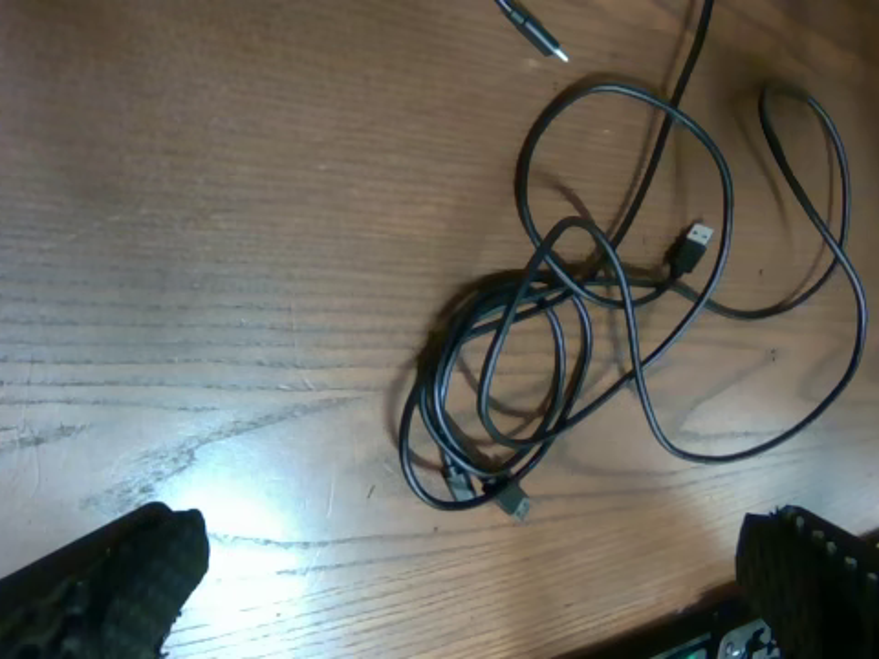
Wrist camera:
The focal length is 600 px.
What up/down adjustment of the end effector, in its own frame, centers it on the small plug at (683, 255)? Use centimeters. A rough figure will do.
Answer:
4 down
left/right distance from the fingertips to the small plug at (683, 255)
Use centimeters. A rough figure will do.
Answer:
12 to the right
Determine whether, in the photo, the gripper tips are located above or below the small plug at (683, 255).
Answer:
below
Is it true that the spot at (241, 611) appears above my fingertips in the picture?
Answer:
no
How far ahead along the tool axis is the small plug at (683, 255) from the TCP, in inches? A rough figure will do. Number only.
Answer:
10
